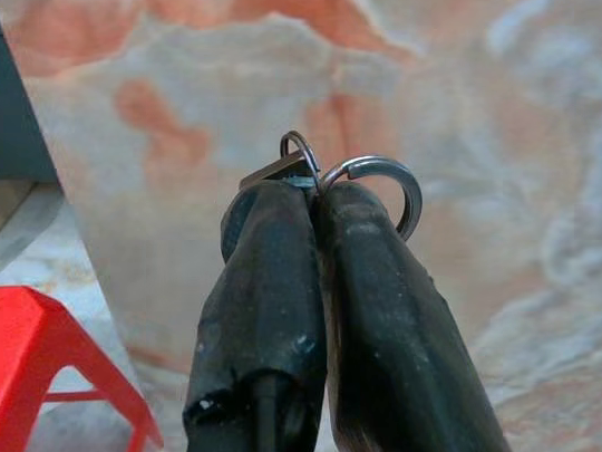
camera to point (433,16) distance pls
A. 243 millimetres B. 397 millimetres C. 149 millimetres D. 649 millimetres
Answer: C
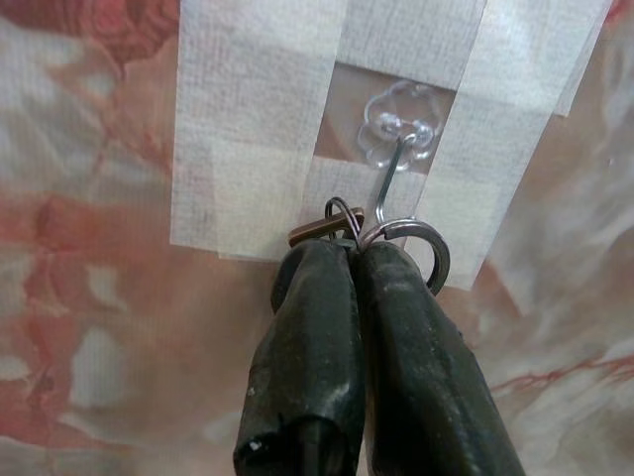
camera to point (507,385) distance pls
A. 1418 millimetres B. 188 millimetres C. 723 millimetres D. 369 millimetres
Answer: B
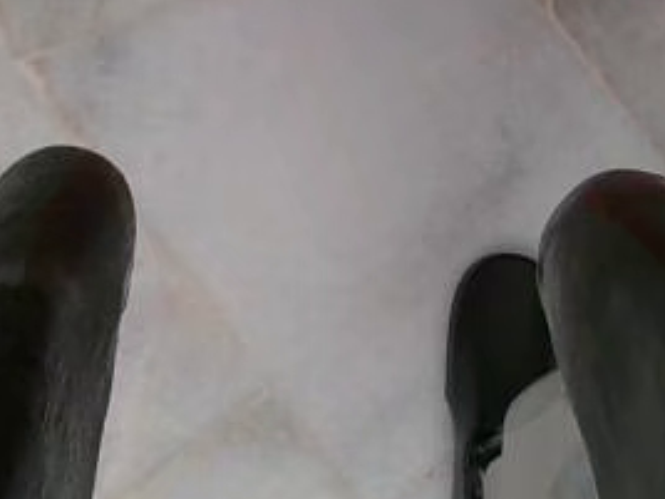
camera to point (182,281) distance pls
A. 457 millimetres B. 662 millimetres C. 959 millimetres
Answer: B
